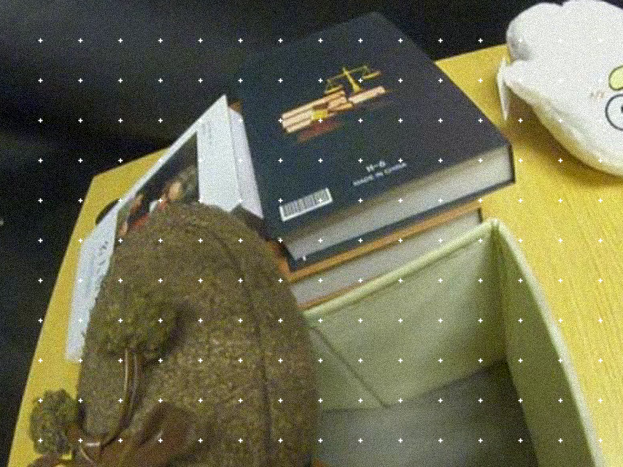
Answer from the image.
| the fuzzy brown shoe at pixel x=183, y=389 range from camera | 5in |
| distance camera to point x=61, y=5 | 22in |
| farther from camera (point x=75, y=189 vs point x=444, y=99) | point x=75, y=189 |
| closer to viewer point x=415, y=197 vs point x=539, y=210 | point x=415, y=197 |
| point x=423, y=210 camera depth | 13in |
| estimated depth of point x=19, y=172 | 30in |
